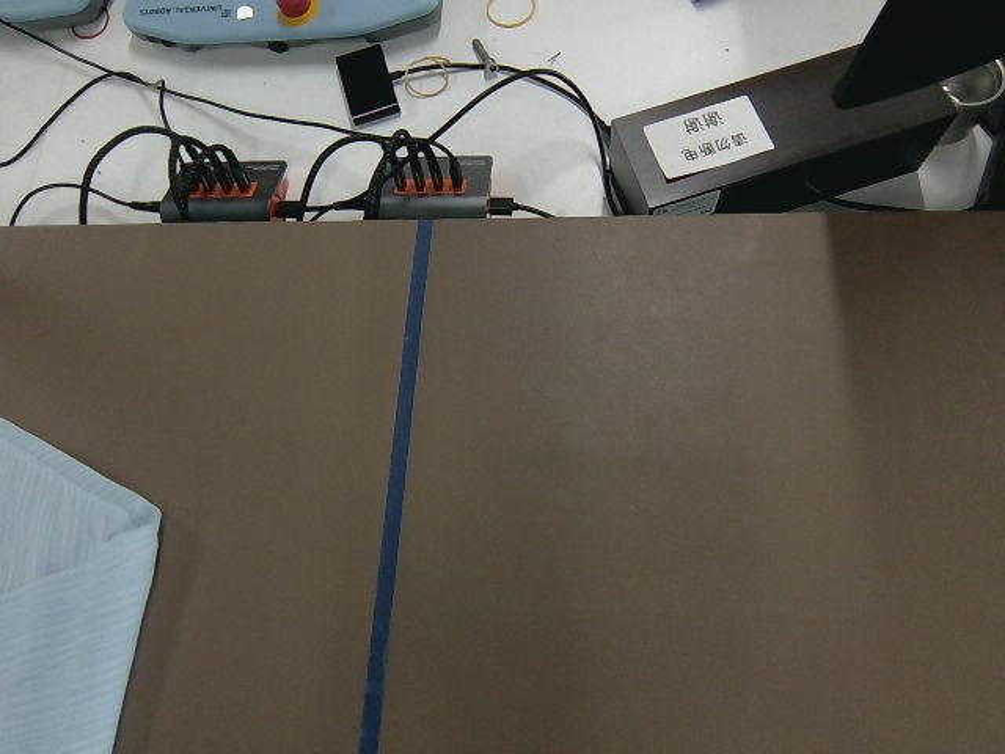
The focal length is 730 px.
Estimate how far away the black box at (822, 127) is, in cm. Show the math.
True size ≈ 23.4 cm
Endpoints: (618, 189), (942, 91)
Size in the image = √((942 − 618)² + (189 − 91)²) = 338 px
Distance from the camera = focal length × true size ÷ size in the image = 730 × 23.4 ÷ 338 = 50.5 cm
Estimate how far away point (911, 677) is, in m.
0.361
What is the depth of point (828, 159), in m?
0.510
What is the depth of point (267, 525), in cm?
42.0
